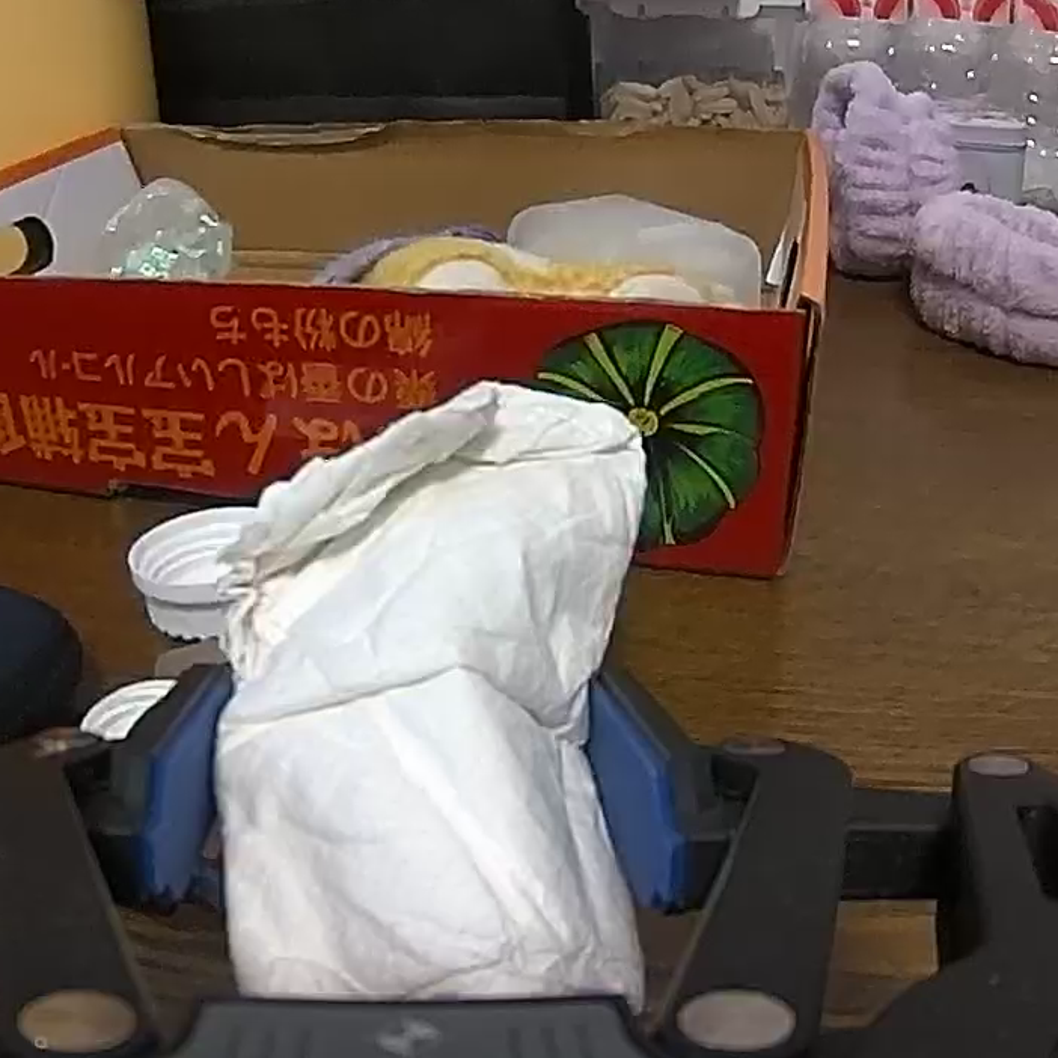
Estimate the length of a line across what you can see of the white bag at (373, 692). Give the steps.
Actual span ≈ 3.8 cm
Edge pixels: (236, 692), (585, 694)
Apparent span = √((585 - 236)² + (694 - 692)²) = 349 px
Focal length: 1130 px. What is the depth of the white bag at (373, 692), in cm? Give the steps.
Depth = focal length × actual span / apparent span = 1130 × 3.8 / 349 = 12.3 cm
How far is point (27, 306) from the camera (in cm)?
29.8
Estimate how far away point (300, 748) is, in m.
0.107
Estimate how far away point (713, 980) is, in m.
0.060
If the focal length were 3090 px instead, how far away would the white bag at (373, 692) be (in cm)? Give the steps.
Depth = focal length × actual span / apparent span = 3090 × 3.8 / 349 = 33.6 cm
